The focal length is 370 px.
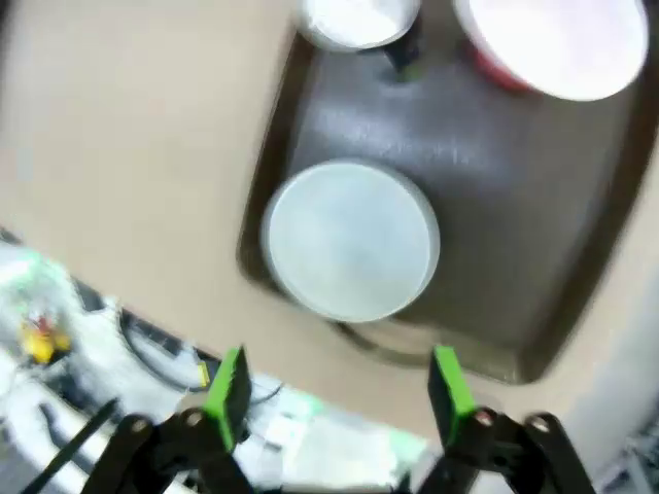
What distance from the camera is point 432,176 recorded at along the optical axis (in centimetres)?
27.2

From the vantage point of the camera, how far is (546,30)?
0.129 m

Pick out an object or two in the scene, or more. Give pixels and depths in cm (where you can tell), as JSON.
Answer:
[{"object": "cup", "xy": [561, 41], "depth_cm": 12.9}, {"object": "bowl", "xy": [350, 240]}]

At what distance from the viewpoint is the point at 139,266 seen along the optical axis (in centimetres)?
36.9

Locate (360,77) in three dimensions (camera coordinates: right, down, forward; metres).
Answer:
(0.020, -0.133, 0.259)

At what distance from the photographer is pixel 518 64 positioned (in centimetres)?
13.9

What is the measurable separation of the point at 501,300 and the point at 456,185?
0.342 ft

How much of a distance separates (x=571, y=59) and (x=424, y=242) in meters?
0.142

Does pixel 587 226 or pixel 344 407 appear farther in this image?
pixel 344 407

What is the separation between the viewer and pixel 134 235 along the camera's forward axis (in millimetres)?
356

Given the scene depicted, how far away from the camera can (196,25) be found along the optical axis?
0.270 meters

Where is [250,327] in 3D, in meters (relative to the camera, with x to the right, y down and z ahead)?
(-0.083, 0.071, 0.359)

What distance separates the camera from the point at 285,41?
0.262 meters

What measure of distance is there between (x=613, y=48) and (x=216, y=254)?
1.117ft

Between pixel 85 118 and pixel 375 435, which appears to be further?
pixel 375 435

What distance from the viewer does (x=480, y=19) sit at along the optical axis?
0.135 meters

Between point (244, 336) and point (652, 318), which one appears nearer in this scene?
point (244, 336)

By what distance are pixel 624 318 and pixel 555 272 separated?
98 mm
